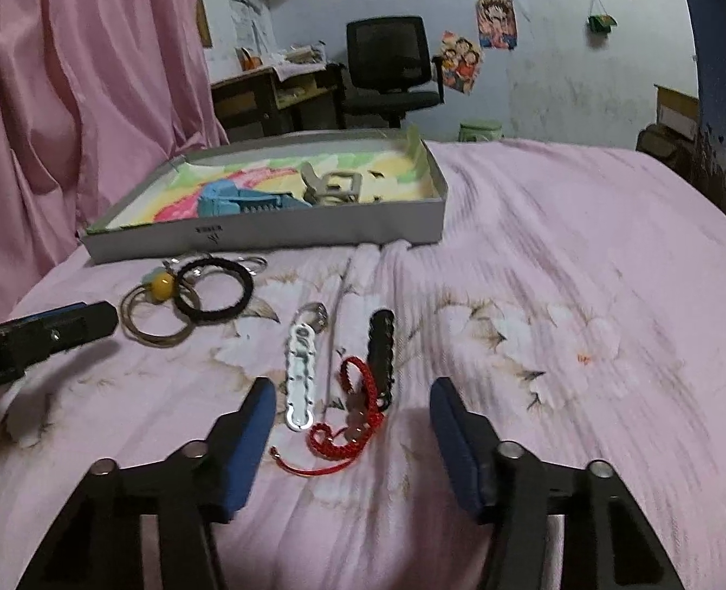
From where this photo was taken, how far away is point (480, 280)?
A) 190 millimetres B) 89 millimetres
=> A
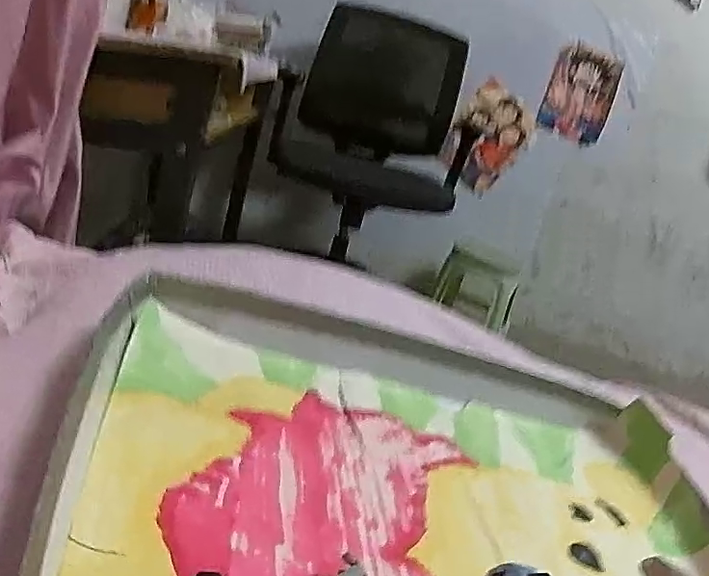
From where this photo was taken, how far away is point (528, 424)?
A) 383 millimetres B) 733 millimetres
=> A
